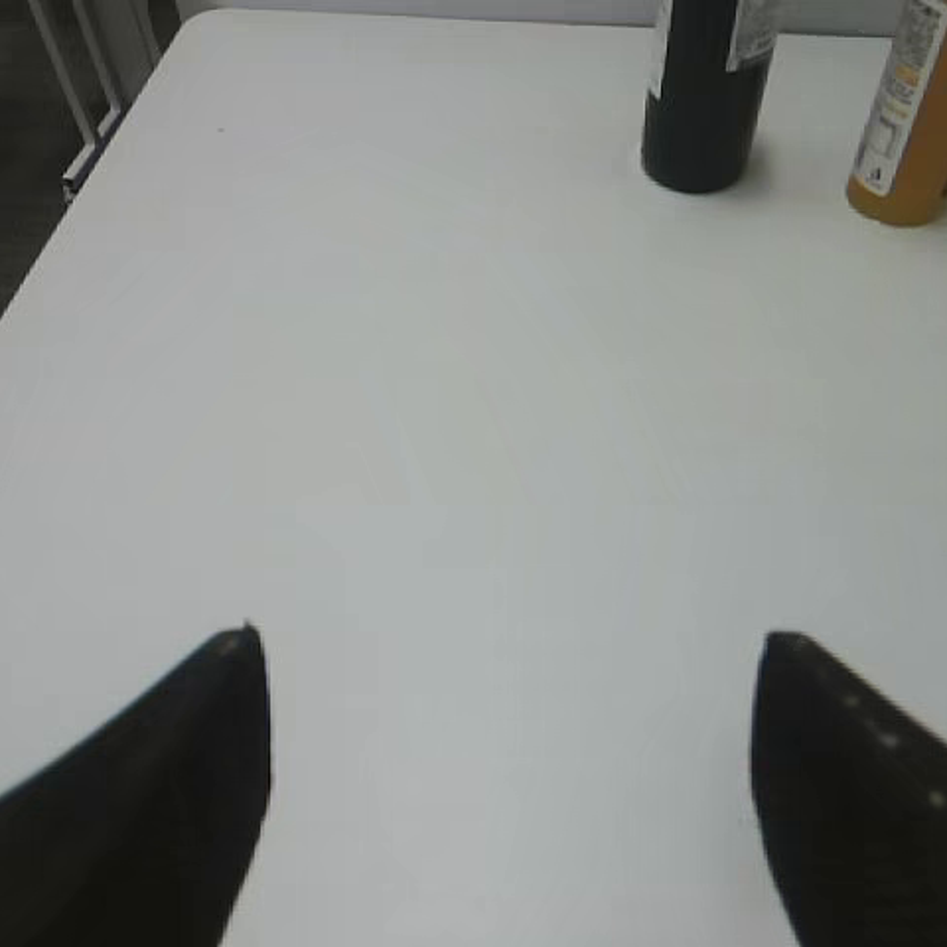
the dark bottle seen at 707,89 lateral position vs fingertips: right: 105 millimetres
the dark bottle seen at 707,89 forward distance from tips along the gripper's axis: 416 millimetres
the juice bottle seen at 926,109 left/right of gripper: right
fingertips to the juice bottle seen at 926,109 along approach axis: 392 millimetres
EE-frame vertical error the juice bottle seen at 926,109: up: 56 millimetres
